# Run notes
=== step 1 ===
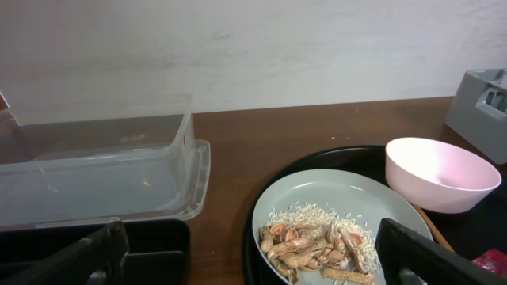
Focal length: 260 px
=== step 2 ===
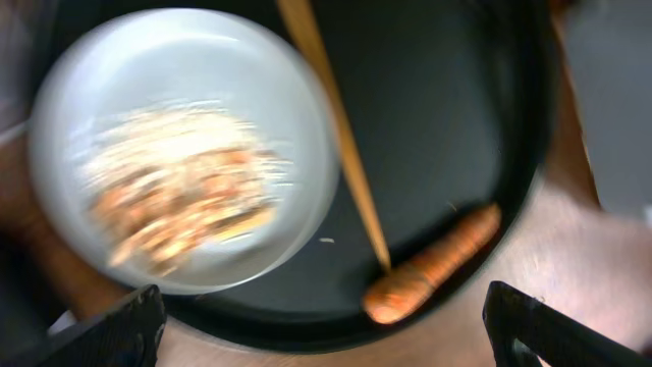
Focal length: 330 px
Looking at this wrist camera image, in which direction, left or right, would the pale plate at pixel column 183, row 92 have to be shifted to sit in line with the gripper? right
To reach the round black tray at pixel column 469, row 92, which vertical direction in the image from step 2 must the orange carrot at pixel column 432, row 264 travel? up
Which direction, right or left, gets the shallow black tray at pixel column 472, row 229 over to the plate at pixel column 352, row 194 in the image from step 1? left
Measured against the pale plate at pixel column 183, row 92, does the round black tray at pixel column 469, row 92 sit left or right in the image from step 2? right
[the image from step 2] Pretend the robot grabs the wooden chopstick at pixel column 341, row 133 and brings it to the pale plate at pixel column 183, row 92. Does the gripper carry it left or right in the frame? left
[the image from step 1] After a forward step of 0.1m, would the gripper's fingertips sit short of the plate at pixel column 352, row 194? Yes
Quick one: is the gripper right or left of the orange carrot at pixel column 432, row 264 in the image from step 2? left
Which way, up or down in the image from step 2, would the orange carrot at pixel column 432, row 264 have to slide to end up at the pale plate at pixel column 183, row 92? up
